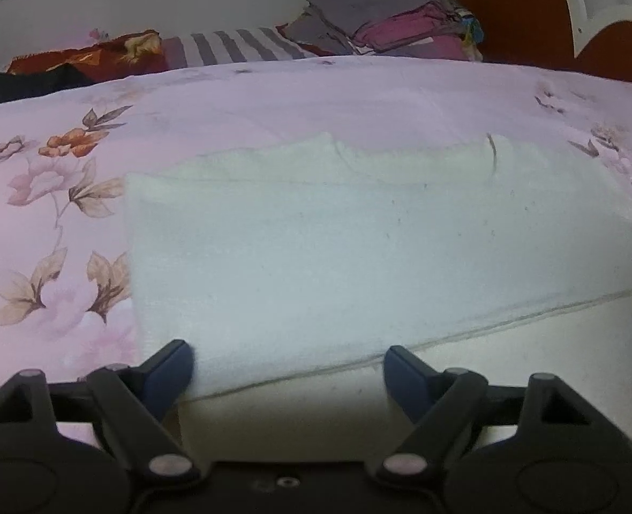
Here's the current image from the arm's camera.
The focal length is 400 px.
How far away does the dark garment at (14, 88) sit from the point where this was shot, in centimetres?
68.8

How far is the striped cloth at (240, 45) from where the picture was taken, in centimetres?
133.7

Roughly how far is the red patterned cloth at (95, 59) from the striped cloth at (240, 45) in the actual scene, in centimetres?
58.7

